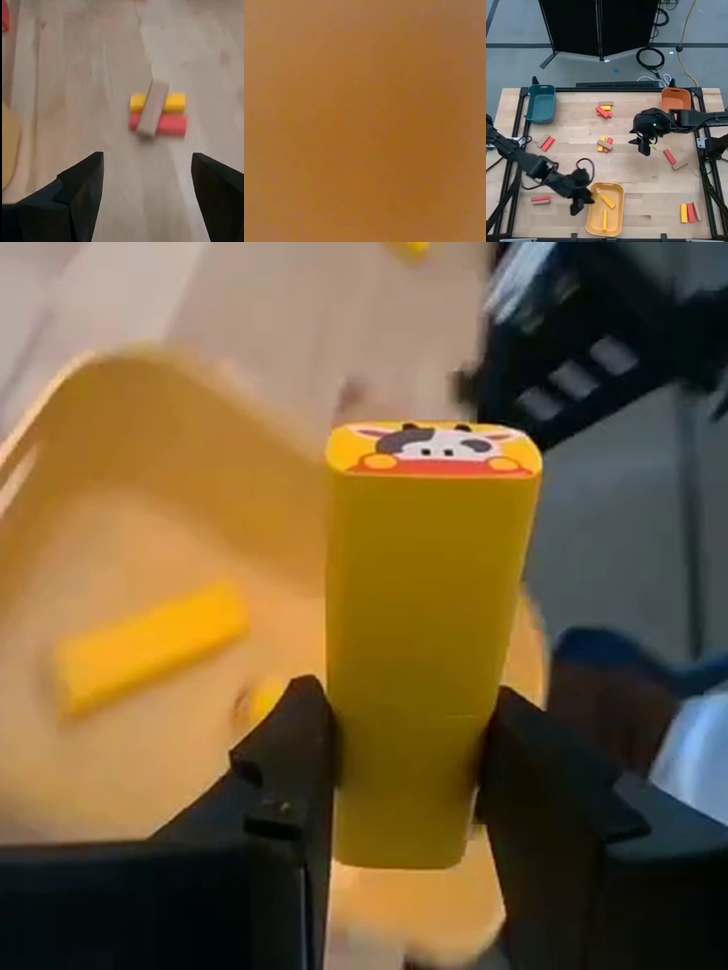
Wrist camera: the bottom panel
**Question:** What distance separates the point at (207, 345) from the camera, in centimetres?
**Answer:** 31.5cm.

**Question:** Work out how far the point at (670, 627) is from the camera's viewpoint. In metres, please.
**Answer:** 2.028m.

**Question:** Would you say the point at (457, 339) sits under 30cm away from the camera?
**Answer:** No.

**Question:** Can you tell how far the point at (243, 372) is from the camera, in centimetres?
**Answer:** 32.4cm.

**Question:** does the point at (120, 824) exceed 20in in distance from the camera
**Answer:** No.

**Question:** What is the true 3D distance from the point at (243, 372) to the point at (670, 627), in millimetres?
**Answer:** 1985mm.

